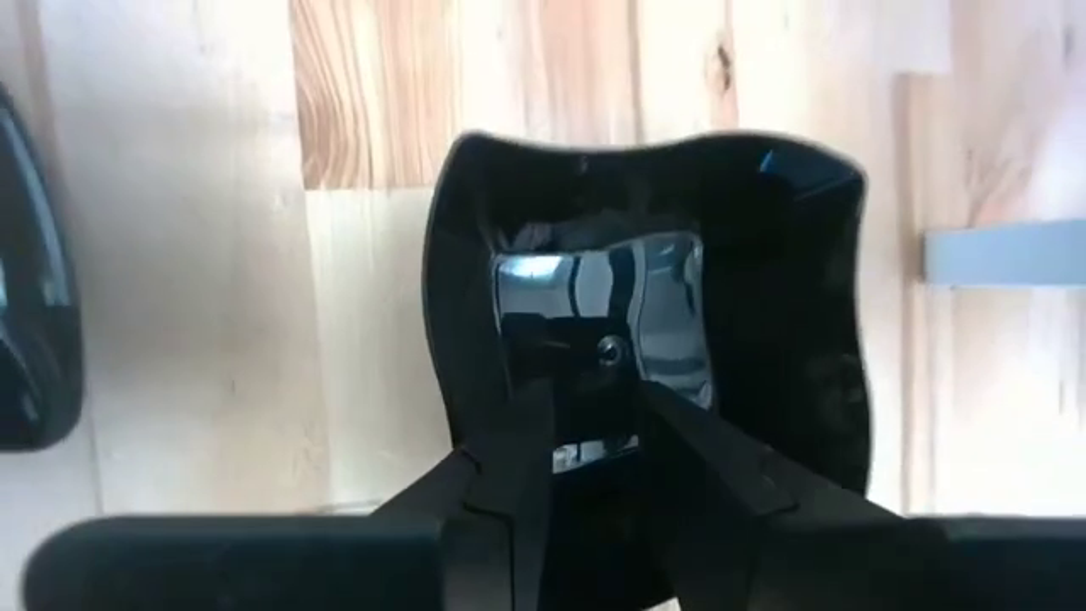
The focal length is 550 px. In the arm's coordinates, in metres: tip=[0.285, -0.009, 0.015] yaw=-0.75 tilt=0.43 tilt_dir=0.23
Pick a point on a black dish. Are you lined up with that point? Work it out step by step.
Black dish: pixel (645, 340)
Where the gripper would land: (578, 392)
Offset right in the picture: about 0.016 m
Offset up in the picture: about 0.012 m
Picture right, in the arm's axes = (cos(yaw), sin(yaw)) = (cos(-0.75), sin(-0.75)) = (0.732, -0.682)
Picture up, in the arm's axes = (-sin(yaw), cos(yaw)) = (0.682, 0.732)
Move = offset right * picture right + offset up * picture up = 0.016 * (0.732, -0.682) + 0.012 * (0.682, 0.732) = (0.020, -0.002) m
Goal = tip + move = (0.285, -0.009) + (0.020, -0.002) = (0.305, -0.011) m
Distance to move = sqrt(0.020^2 + (-0.002)^2) = 0.02010 m
Lined up (within 0.02 m)? 0.02010 >= 0.02, so no
